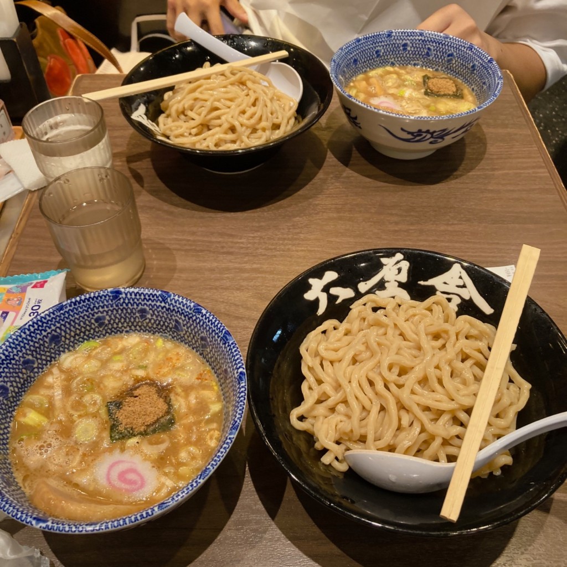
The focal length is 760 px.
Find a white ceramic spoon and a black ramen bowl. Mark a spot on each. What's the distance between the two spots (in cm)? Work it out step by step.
White ceramic spoon: pixel (232, 55), depth ≈ 82.4 cm
Black ramen bowl: pixel (196, 60), depth ≈ 83.0 cm
Gap across the image ≈ 3.9 cm
Depth gap = 83.0 - 82.4 = 0.6 cm
Distance = sqrt(gap across the image^2 + depth gap^2) = sqrt(3.9^2 + 0.6^2) = 3.9 cm
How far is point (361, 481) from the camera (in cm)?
52.4
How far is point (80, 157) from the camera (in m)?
0.694
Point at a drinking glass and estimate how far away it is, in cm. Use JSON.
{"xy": [96, 226], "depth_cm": 59.6}
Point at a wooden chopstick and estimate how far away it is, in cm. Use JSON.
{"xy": [490, 380], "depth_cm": 53.0}
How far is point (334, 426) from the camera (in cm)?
54.1
